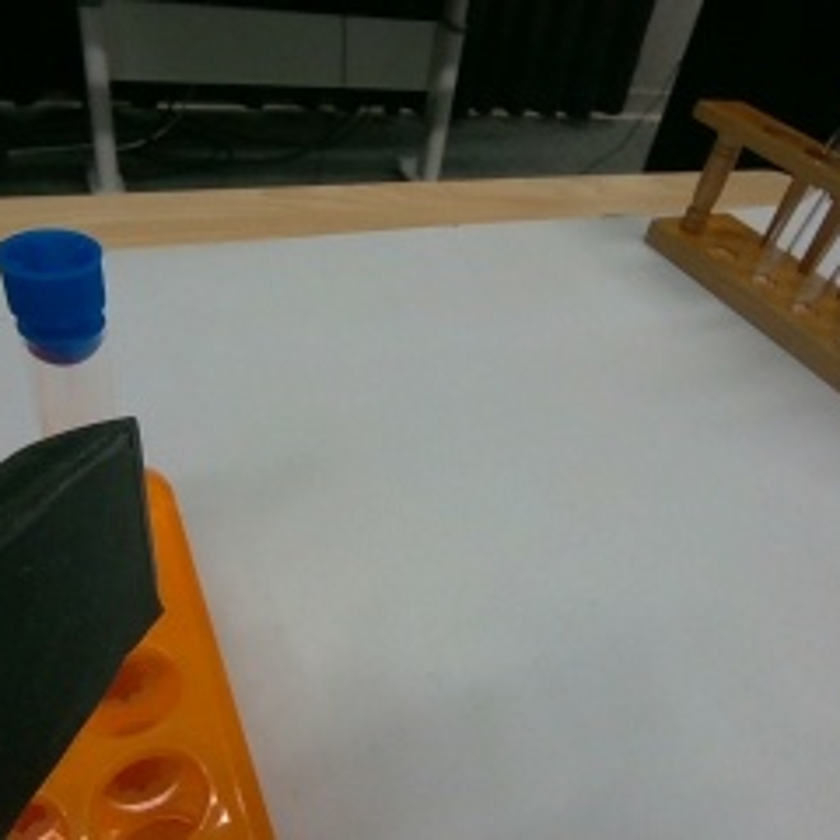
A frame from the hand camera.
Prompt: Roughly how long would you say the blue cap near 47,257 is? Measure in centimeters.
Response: 2.2

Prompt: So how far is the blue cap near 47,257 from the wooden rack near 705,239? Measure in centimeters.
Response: 39.0

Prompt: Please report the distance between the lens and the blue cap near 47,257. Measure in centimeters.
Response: 12.9

